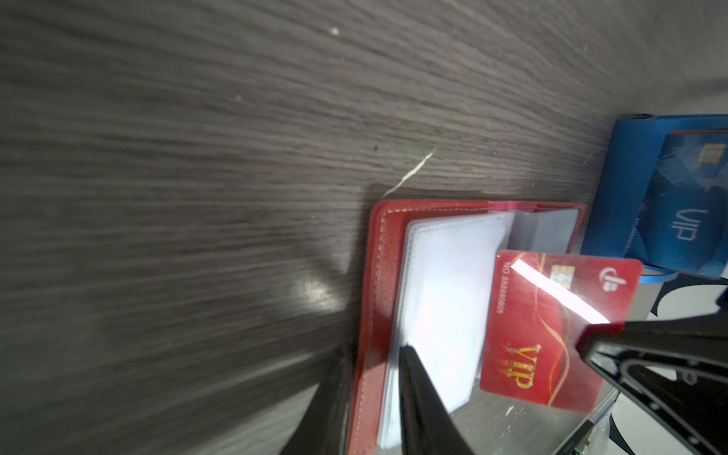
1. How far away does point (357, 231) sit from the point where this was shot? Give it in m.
Maybe 0.082 meters.
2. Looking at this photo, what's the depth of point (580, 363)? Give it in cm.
11.5 centimeters.
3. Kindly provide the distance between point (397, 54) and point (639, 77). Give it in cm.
Roughly 19.4 centimeters.
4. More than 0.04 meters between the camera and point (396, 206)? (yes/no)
yes
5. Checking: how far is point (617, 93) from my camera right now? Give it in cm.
I'd estimate 15.2 centimeters.
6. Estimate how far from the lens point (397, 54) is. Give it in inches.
The depth is 2.8 inches.
